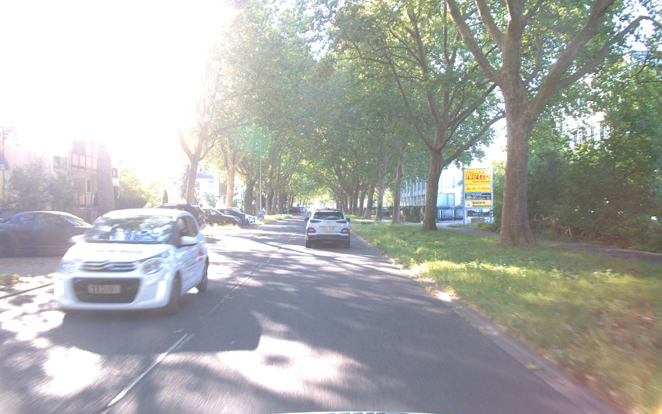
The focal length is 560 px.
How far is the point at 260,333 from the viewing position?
23.0 feet

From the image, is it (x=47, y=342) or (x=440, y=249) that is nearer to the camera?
(x=47, y=342)

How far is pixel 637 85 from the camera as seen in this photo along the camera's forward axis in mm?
23174

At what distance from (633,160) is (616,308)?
68.2ft

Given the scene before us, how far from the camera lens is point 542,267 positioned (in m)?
12.6

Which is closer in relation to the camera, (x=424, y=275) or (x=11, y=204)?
(x=424, y=275)

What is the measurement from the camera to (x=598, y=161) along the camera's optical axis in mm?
26383

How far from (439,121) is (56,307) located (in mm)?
28039

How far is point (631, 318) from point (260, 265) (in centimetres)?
1004

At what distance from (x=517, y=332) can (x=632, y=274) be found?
5.41 meters

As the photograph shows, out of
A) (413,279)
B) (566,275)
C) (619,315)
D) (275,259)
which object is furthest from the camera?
(275,259)

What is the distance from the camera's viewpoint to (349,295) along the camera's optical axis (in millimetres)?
10040

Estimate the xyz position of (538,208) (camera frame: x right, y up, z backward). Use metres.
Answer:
(13.02, -0.06, -35.19)

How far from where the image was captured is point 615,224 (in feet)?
86.6

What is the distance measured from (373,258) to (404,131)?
26924 mm

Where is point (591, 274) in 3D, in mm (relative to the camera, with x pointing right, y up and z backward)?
(5176, -1282, -11147)

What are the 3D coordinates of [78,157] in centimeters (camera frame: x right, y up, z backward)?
(-1879, 354, -4192)

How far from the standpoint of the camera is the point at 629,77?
2226cm

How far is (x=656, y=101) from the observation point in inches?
1001

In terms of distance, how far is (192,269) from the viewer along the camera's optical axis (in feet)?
29.8

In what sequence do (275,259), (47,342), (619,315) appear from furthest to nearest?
1. (275,259)
2. (619,315)
3. (47,342)

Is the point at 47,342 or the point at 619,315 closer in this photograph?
the point at 47,342

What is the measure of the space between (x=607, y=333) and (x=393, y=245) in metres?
15.0
